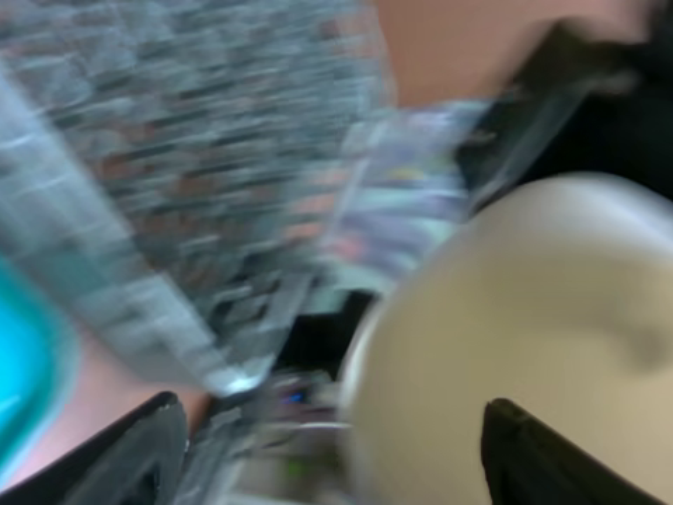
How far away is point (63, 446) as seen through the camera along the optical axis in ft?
1.054

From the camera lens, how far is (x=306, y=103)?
0.562 m

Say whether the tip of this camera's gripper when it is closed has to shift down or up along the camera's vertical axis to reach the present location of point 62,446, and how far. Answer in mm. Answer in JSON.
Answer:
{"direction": "down", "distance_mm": 104}

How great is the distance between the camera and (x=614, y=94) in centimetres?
15.5

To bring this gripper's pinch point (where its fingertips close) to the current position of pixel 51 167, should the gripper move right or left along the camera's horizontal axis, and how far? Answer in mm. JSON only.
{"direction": "left", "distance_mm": 138}

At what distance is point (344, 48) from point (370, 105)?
0.278ft

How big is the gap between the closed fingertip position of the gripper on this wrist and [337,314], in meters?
0.347

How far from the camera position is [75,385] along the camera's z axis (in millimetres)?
331

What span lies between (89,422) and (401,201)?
75.7cm

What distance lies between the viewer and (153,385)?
1.158 feet

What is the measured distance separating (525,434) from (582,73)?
12.3 centimetres

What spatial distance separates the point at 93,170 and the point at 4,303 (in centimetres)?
11.9

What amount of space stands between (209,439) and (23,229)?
27.1 cm

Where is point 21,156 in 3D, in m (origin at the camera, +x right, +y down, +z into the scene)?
(-0.147, -0.045, 0.211)

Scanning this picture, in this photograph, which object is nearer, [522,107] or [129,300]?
[522,107]

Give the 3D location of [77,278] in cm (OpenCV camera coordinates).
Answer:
(-15.8, 1.6, 27.7)

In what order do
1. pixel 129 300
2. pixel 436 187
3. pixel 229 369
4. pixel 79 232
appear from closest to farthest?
1. pixel 79 232
2. pixel 129 300
3. pixel 229 369
4. pixel 436 187

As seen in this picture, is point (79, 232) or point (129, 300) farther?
point (129, 300)

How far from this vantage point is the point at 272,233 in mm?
504

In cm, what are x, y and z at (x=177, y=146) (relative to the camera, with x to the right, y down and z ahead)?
(-14.9, -9.9, 42.6)

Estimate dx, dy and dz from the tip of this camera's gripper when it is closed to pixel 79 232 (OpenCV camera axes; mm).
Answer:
(-136, -45, 146)

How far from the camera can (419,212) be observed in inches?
38.69

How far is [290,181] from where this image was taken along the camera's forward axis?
21.05 inches

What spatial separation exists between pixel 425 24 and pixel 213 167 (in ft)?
1.584

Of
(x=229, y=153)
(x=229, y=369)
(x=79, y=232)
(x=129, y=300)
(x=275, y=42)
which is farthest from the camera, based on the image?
(x=275, y=42)

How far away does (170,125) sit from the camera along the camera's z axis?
0.420m
